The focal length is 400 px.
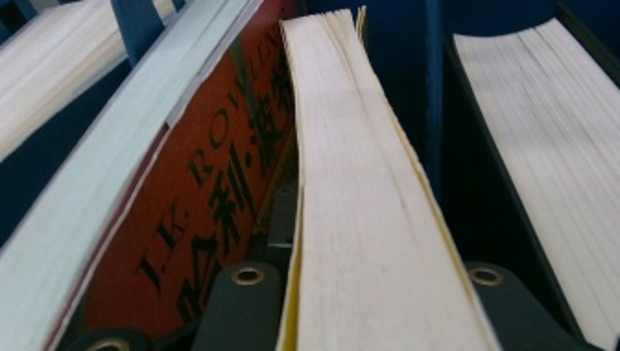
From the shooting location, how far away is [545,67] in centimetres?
12.8

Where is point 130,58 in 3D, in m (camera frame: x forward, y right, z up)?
(0.113, -0.051, 0.033)

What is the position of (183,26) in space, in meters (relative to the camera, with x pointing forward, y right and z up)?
(0.121, -0.038, 0.044)

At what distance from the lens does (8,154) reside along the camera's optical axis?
9.2cm

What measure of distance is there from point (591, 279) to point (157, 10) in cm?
13.3

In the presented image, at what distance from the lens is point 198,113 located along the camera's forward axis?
9.5cm

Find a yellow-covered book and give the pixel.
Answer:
(379, 270)

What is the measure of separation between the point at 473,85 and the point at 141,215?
105mm

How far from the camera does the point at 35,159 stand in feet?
0.328

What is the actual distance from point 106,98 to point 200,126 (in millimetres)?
43

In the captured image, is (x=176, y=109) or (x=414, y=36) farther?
(x=414, y=36)

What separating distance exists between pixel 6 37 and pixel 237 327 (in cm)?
16.9

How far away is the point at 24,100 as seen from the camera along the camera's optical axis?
11.1 centimetres

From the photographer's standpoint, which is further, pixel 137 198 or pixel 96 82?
pixel 96 82

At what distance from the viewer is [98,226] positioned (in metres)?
0.066

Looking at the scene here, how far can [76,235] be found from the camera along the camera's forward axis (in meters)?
0.065

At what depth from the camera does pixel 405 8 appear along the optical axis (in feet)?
0.581

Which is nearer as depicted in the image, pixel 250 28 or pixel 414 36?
pixel 250 28

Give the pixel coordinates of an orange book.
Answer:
(196, 207)
